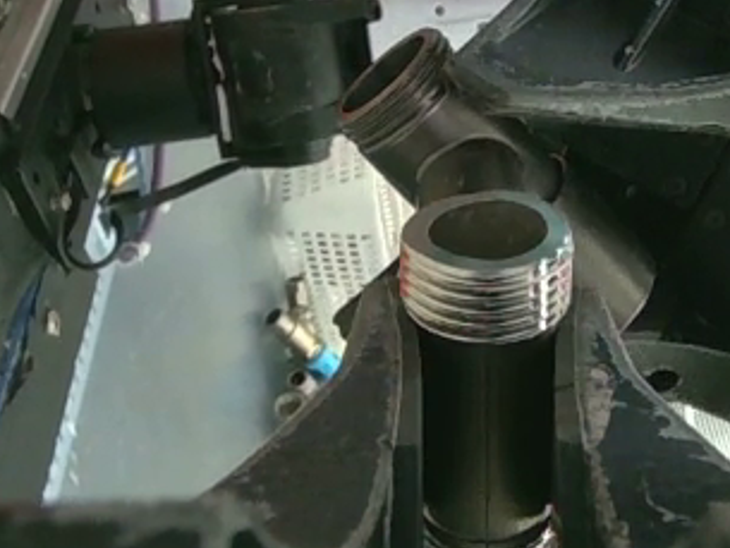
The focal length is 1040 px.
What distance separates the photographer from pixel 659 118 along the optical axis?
179 millimetres

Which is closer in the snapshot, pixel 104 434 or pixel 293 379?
pixel 104 434

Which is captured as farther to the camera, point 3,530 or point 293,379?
point 293,379

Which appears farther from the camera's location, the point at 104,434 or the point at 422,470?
the point at 104,434

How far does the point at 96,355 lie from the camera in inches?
21.32

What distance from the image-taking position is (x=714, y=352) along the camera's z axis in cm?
23.4

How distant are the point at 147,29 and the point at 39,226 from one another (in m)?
0.115

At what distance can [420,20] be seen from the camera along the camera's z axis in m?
0.850

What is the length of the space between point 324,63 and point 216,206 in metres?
0.327

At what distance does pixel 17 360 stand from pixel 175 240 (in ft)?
0.829

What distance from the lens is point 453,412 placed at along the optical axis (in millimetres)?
96

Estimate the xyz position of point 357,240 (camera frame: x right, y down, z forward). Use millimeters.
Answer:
(-3, -32, 963)

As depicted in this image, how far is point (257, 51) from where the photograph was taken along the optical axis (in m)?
0.494

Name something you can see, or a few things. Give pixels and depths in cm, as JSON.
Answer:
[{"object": "larger faucet fitting", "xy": [487, 403], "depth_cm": 9.8}]

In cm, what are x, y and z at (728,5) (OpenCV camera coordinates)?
(7.8, -5.7, 21.0)

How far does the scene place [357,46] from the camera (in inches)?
20.00

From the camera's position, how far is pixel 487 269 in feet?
0.365

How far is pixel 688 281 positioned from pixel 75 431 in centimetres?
33.7
